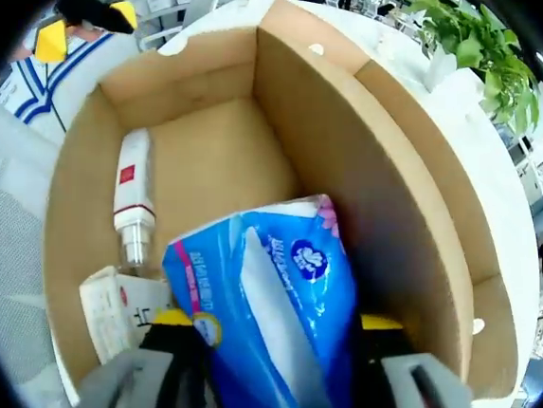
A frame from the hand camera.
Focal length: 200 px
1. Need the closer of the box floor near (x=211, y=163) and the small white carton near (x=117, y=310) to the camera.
the small white carton
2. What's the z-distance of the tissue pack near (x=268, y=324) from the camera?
about 6.9 cm
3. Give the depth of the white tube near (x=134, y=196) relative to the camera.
about 11.6 cm
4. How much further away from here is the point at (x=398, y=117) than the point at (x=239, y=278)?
about 9.9 cm
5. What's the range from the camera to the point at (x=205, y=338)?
about 7.0 cm
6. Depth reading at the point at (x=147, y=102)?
about 14.5 cm
